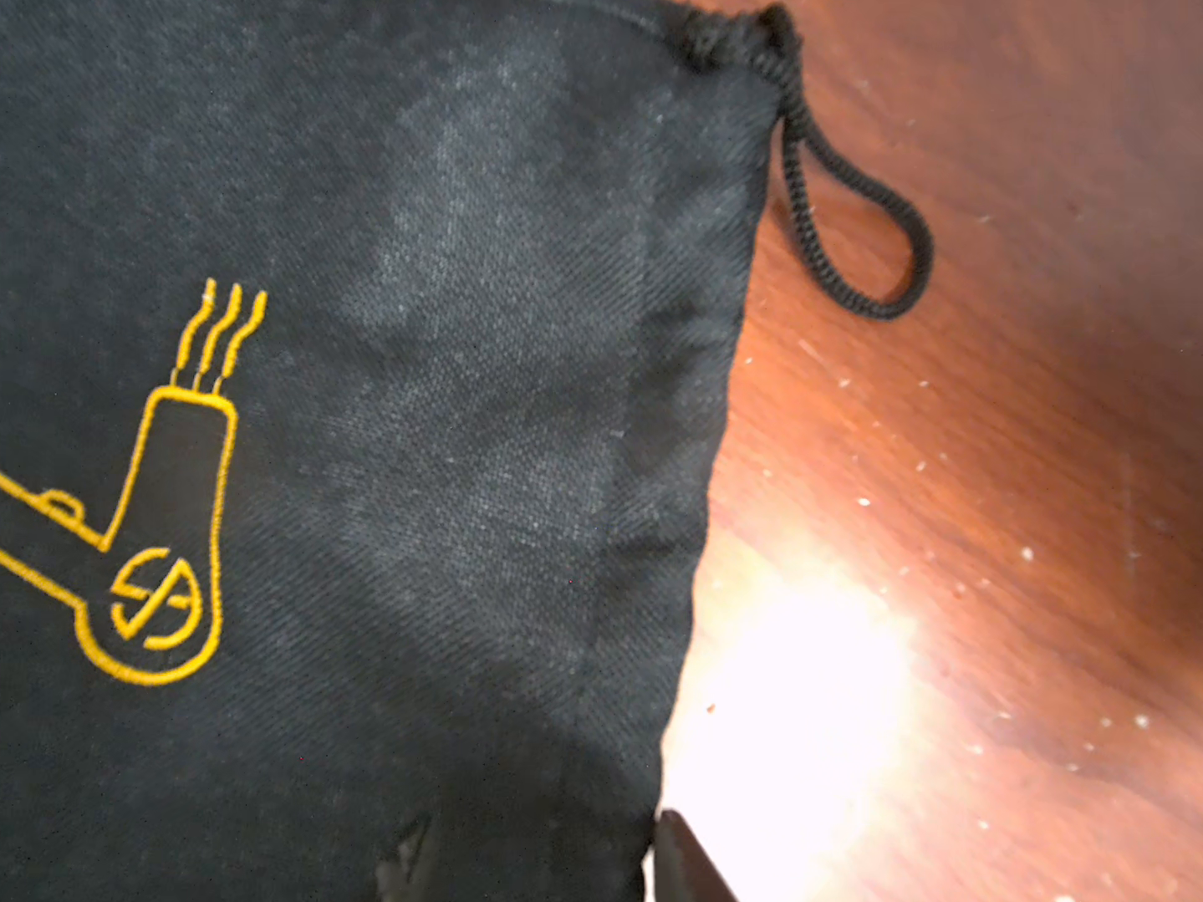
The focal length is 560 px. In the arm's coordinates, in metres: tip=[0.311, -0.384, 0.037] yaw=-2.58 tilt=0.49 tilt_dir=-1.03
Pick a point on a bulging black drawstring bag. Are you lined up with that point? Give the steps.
Bulging black drawstring bag: at (253, 302)
Where the gripper would land: (550, 811)
Error right in the image ≈ -0.056 m
Error up in the image ≈ 0.087 m
Image right, in the arm's axes = (cos(yaw), sin(yaw)) = (cos(-2.58), sin(-2.58)) = (-0.846, -0.533)
Image up, in the arm's axes = (-sin(yaw), cos(yaw)) = (0.533, -0.846)
Move = error right · image right + error up · image up = -0.056 · (-0.846, -0.533) + 0.087 · (0.533, -0.846) = (0.094, -0.044) m
Target = tip + move = (0.311, -0.384) + (0.094, -0.044) = (0.405, -0.428) m
Distance to move = √(0.094² + (-0.044)²) = 0.104 m
Lined up (within 0.02 m)? 0.104 ≥ 0.02, so no
